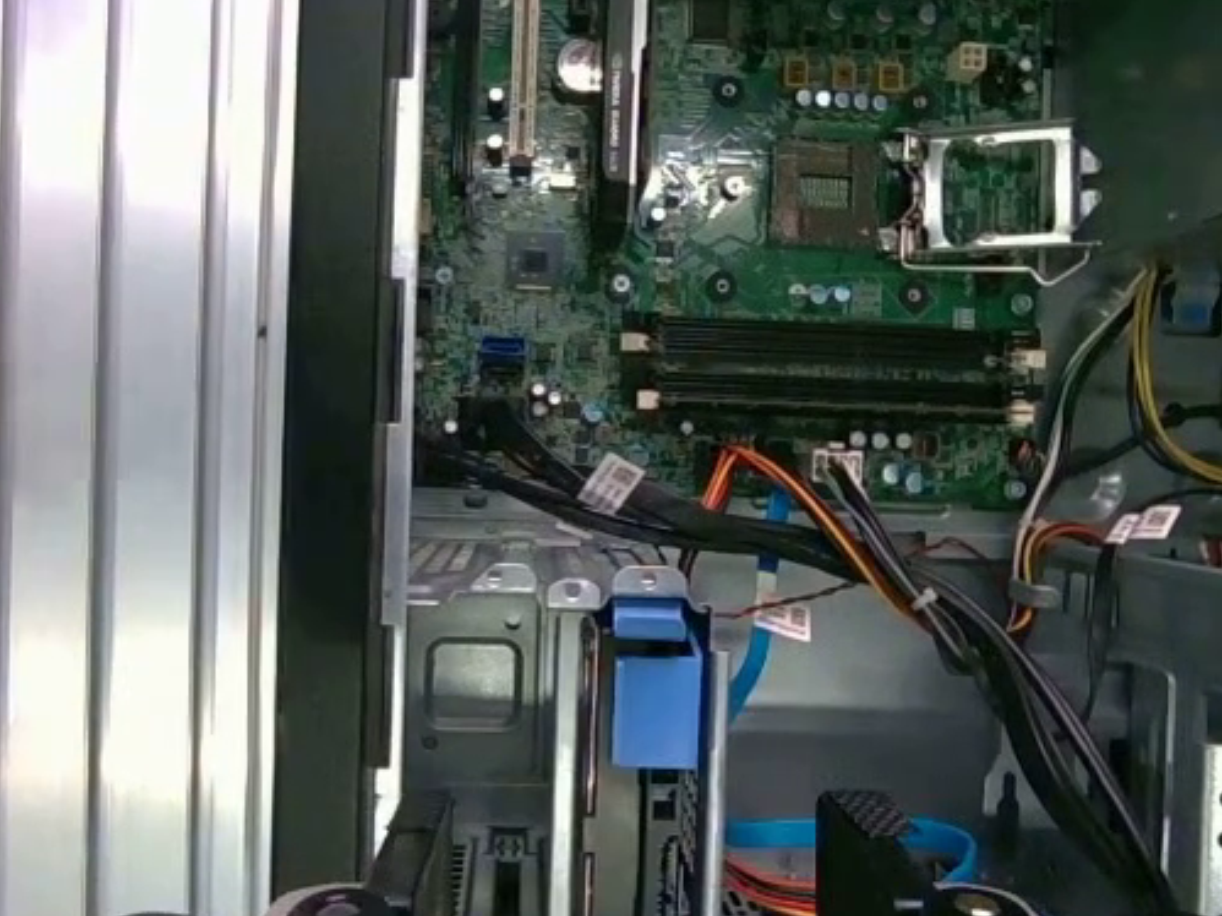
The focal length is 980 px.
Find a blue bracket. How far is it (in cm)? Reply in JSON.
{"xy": [659, 662], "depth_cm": 22.9}
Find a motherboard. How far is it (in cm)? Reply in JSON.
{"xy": [686, 42], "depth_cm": 37.1}
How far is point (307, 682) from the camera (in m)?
0.208
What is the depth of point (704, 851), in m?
0.240
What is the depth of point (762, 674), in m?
0.391
